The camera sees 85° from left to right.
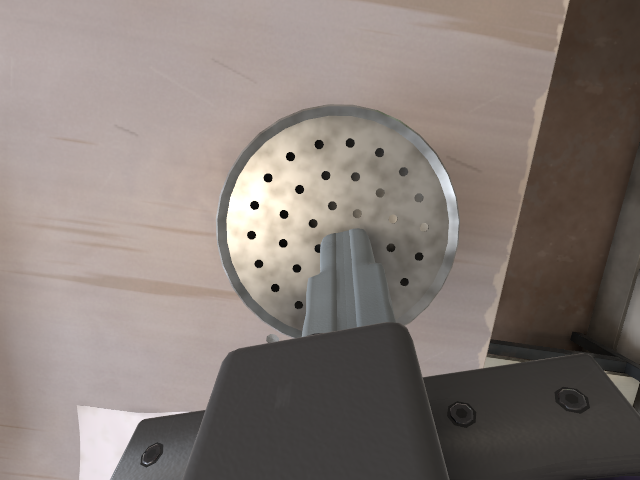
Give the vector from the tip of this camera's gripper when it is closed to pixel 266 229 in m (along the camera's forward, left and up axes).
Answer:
(0.004, 0.038, 0.013)

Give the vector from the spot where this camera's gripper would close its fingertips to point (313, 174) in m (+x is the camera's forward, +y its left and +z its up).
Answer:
(0.000, 0.016, 0.037)

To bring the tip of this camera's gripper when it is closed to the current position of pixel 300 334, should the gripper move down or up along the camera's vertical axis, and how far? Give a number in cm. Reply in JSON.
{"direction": "down", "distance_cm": 3.8}

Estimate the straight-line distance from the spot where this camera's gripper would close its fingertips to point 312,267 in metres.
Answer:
0.019

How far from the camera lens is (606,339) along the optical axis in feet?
3.387

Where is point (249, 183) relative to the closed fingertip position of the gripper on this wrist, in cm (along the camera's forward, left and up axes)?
(0.0, 4.5, 3.3)

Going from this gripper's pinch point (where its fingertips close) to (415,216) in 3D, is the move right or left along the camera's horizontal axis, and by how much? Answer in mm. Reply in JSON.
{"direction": "right", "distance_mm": 30}

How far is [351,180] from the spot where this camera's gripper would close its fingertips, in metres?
0.035

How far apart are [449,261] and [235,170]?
10.6 cm

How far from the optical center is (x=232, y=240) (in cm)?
16.2

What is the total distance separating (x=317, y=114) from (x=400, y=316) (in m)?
0.101

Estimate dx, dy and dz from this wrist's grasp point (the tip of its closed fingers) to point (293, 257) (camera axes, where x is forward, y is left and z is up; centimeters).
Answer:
(0.6, 2.6, 0.0)

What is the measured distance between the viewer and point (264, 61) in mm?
276

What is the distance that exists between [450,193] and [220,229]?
106mm

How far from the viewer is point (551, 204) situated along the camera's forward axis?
1046 mm

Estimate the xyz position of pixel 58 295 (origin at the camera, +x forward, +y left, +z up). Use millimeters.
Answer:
(303, 227, -48)

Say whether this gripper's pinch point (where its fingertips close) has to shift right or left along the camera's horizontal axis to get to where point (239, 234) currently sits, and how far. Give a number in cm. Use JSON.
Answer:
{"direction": "left", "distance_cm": 5.1}

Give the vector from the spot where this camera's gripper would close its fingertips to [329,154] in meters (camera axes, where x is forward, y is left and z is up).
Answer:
(-0.001, 0.009, 0.046)

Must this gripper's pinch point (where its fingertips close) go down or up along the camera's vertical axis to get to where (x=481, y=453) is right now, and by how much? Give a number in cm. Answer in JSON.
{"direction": "down", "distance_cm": 2.6}

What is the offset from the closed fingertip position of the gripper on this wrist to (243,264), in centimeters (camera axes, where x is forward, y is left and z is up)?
(0.6, 4.9, -0.4)
